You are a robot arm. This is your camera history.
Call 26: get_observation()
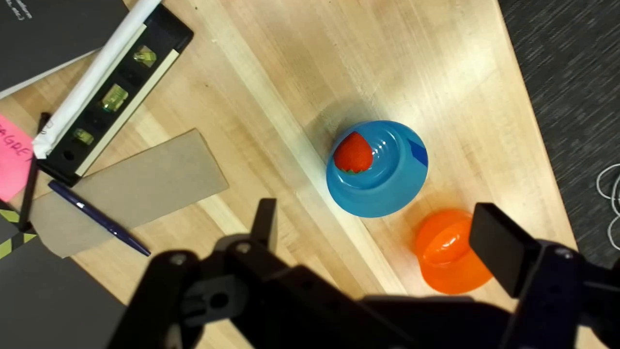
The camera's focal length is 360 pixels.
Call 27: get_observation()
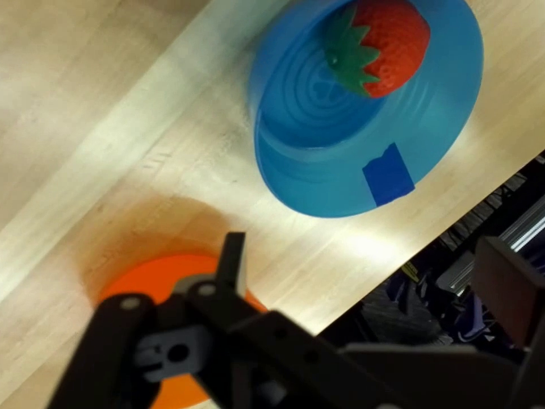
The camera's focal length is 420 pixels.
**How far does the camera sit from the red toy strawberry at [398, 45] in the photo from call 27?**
Roughly 7.1 in

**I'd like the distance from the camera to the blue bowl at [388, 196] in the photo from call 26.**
Roughly 17.7 in

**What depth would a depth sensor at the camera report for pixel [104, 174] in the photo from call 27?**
Roughly 8.5 in

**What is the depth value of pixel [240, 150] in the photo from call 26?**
Roughly 16.8 in

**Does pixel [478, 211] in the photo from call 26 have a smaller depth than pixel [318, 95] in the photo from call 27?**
Yes

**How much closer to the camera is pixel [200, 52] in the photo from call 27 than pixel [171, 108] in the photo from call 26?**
8.0 in

